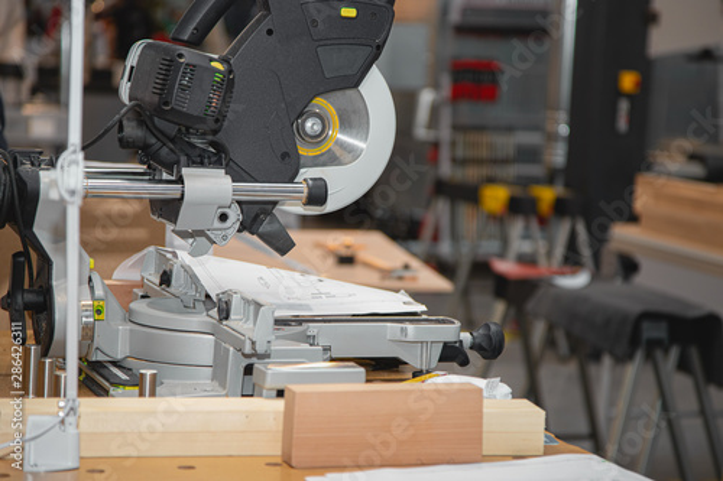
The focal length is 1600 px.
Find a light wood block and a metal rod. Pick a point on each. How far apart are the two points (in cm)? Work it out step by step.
Light wood block: pixel (382, 425), depth ≈ 202.0 cm
Metal rod: pixel (177, 189), depth ≈ 216.7 cm
Offset across the image ≈ 40.9 cm
Depth offset = 216.7 − 202.0 = 14.7 cm
Distance = √(offset across the image² + depth offset²) = √(40.9² + 14.7²) = 43.5 cm
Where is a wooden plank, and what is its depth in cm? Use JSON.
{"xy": [180, 444], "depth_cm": 202.8}
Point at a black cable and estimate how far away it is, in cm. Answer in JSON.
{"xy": [112, 124], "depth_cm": 222.8}
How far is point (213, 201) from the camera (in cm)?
219.3
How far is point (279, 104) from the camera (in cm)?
237.2
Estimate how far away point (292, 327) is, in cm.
228.3
